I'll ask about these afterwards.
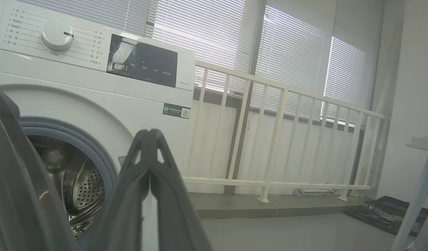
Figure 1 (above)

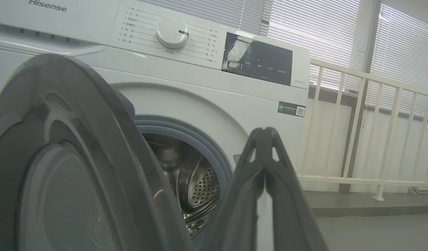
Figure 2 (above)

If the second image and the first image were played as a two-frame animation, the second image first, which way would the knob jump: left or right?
Left
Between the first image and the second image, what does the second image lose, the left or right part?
Right
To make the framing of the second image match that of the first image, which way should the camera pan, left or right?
Right
